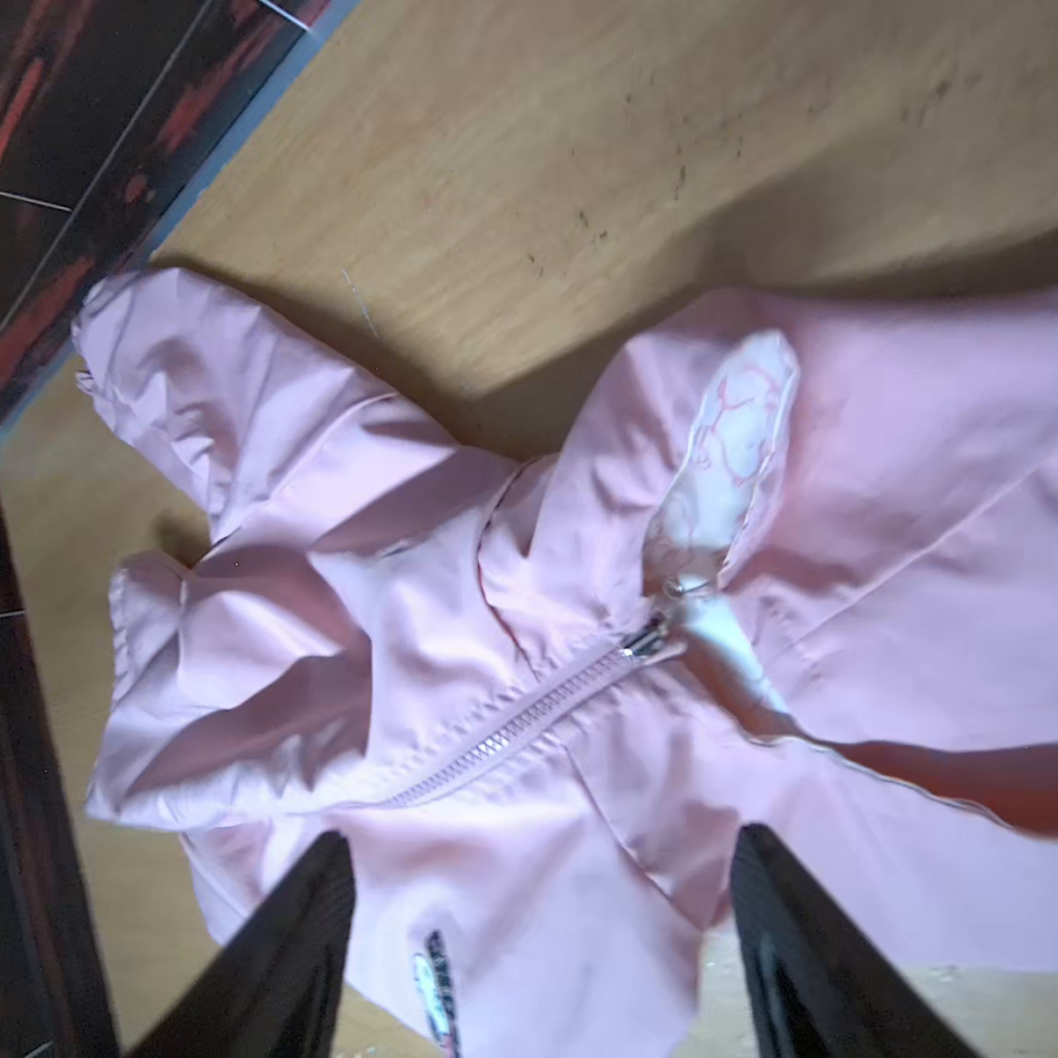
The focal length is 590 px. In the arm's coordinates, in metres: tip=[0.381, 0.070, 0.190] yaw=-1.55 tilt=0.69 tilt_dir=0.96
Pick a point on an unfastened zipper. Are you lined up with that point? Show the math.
Unfastened zipper: pixel (644, 644)
Going straight down, the gripper lands at: (753, 640)
Offset right in the picture ≈ -0.033 m
Offset up in the picture ≈ 0.000 m
Picture right, in the arm's axes = (cos(yaw), sin(yaw)) = (cos(-1.55), sin(-1.55)) = (0.021, -1.000)
Picture up, in the arm's axes = (-sin(yaw), cos(yaw)) = (1.000, 0.021)
Move = offset right × picture right + offset up × picture up = -0.033 × (0.021, -1.000) + 0.000 × (1.000, 0.021) = (-0.001, 0.033) m
Goal = tip + move = (0.381, 0.070) + (-0.001, 0.033) = (0.380, 0.103) m
Length of the move = √((-0.001)² + 0.033²) = 0.033 m
Lined up (within 0.02 m)? 0.033 ≥ 0.02, so no
